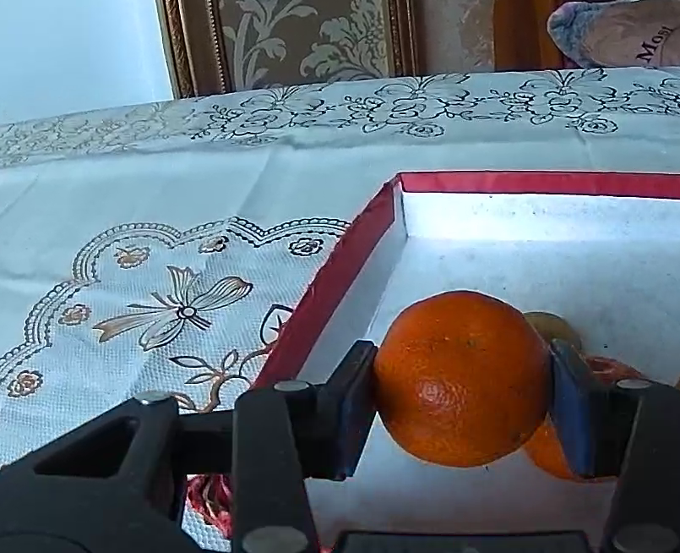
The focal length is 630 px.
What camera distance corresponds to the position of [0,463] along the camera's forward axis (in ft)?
0.733

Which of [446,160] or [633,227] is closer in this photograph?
[633,227]

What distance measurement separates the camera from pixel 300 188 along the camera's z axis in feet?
1.259

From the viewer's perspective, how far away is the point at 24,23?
29.23 inches

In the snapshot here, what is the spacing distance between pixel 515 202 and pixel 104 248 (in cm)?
23.4

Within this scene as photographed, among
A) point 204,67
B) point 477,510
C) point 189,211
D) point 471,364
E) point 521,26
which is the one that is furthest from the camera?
point 521,26

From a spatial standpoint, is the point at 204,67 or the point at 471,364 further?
the point at 204,67

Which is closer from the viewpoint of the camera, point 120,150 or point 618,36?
point 120,150

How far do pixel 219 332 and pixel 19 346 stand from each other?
10.8cm

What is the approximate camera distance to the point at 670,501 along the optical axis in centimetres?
6.5

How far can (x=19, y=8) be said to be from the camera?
0.730m

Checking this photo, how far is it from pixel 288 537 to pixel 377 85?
50.6 cm

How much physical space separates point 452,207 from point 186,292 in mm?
136

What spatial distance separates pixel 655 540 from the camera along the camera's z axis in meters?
0.059

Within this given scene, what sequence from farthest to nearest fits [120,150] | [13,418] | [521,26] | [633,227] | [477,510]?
[521,26]
[120,150]
[633,227]
[13,418]
[477,510]

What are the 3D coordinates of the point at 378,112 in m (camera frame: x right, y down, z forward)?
(0.029, -0.128, 0.483)

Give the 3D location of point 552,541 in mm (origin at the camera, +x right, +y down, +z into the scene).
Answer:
(21, 29, 61)

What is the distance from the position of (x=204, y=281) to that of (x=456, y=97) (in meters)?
0.276

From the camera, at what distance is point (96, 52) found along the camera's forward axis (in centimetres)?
79.5

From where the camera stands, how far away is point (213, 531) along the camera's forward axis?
0.187m

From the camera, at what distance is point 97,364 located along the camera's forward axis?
0.269 meters

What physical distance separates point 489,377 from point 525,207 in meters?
0.176

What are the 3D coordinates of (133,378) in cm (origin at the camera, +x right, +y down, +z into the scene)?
(-8.8, 4.4, 25.6)
